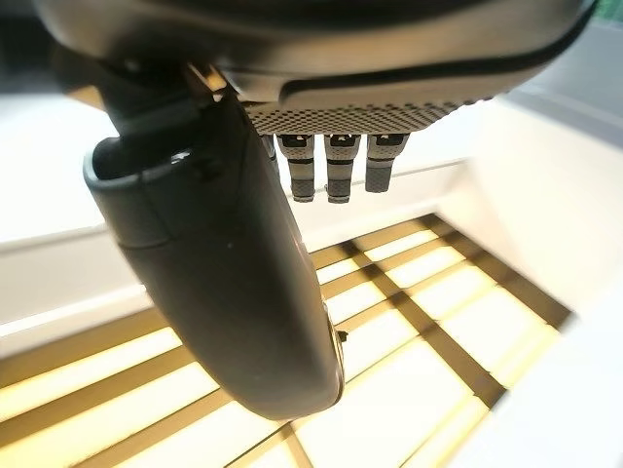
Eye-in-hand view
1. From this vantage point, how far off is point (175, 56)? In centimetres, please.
Approximately 4 centimetres.
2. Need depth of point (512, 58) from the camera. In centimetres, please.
5 centimetres, roughly.
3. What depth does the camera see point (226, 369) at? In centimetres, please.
Looks like 6 centimetres.
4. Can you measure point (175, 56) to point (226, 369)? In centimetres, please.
Close to 6 centimetres.
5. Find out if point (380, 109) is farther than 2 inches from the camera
yep
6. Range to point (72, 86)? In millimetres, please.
The depth is 40 millimetres.
